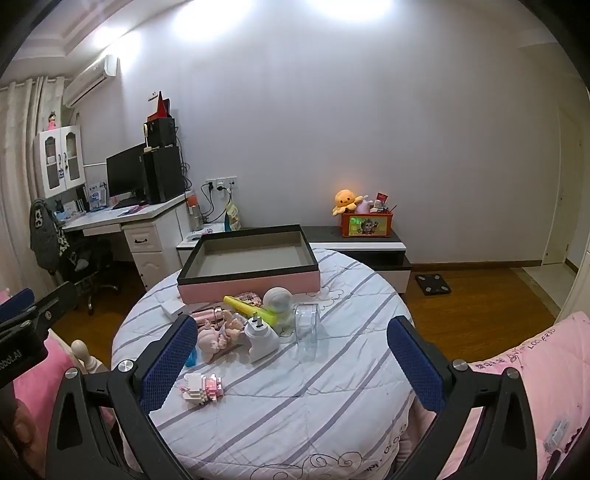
What distance is the spot at [396, 279] from the camera at? Answer in a sentence.
In camera coordinates, the spot at [396, 279] has a depth of 1.35 meters.

Of the two, the spot at [317, 443] and the spot at [349, 237], which is closest to the camera? Answer in a sentence.
Of the spot at [317, 443] and the spot at [349, 237], the shallower in depth is the spot at [317, 443].

Estimate depth: the spot at [177, 159]. Answer in a sentence.
The spot at [177, 159] is at a depth of 1.41 meters.

how far between the spot at [317, 443] and the spot at [307, 174]
Answer in a sentence.
Measured point to point, the spot at [317, 443] and the spot at [307, 174] are 1.52 meters apart.

